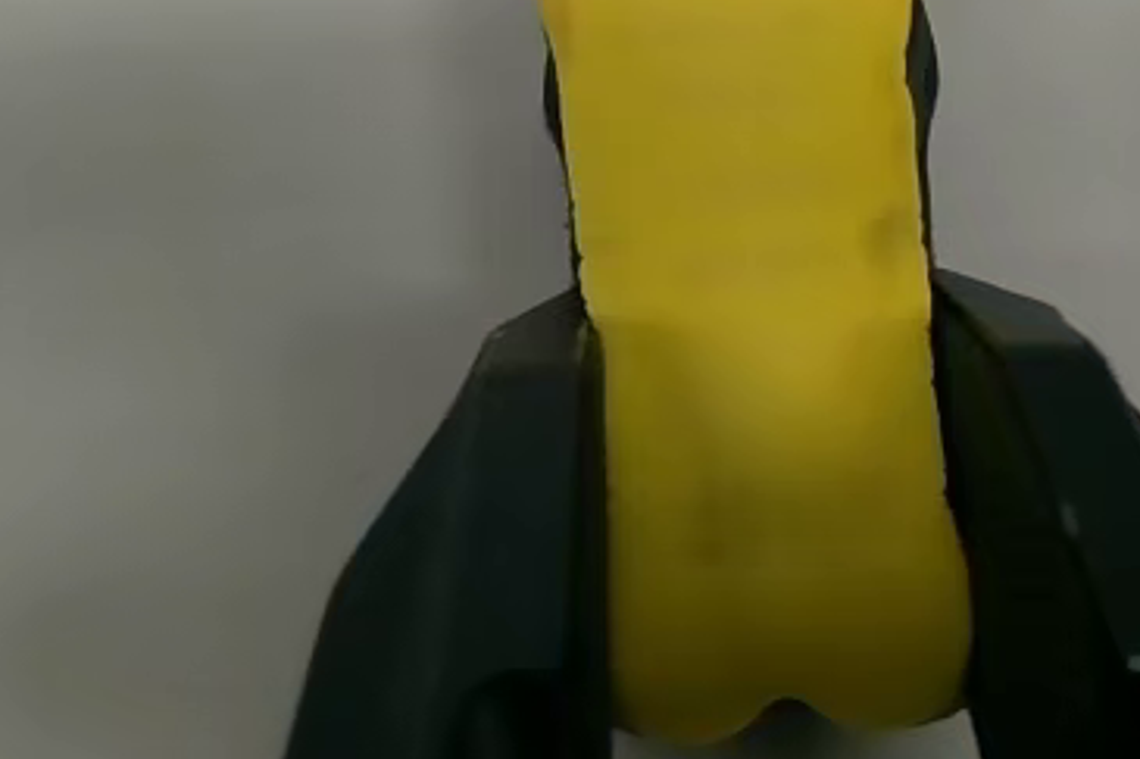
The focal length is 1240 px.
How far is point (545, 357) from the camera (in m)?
0.079
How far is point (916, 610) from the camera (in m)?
0.079
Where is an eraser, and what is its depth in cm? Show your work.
Location: (751, 313)
Endpoints: (592, 324), (928, 296)
Size in the image = √((928 − 592)² + (324 − 296)²) = 337 px
Actual size ≈ 2.3 cm
Depth = focal length × actual size ÷ size in the image = 1240 × 2.3 ÷ 337 = 8.5 cm
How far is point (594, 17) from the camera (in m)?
0.093
